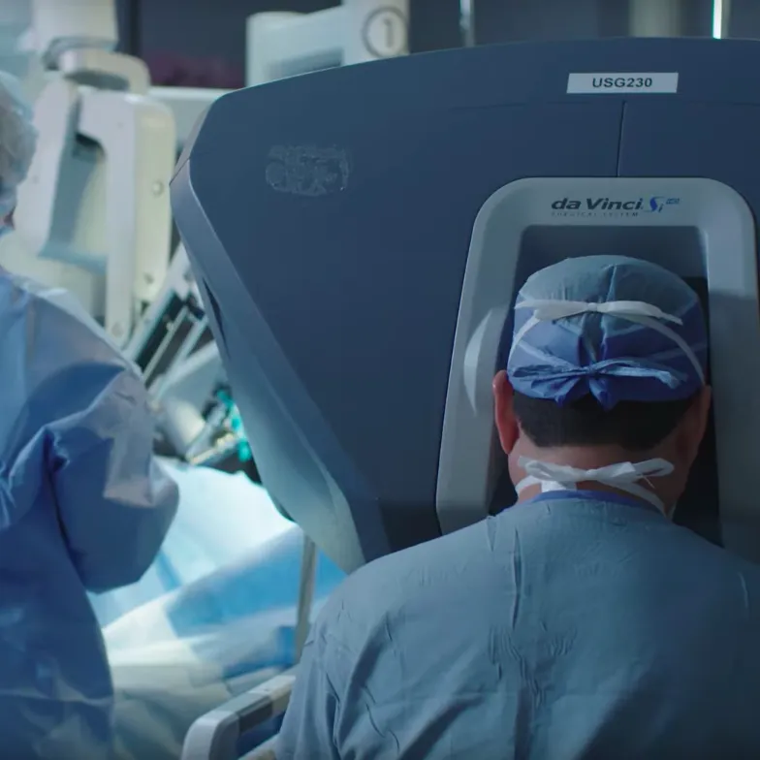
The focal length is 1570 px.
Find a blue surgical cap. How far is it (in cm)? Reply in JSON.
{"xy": [608, 333], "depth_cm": 143.7}
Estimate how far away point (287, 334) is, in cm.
161.9
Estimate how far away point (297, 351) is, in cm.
161.6
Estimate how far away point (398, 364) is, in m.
1.604
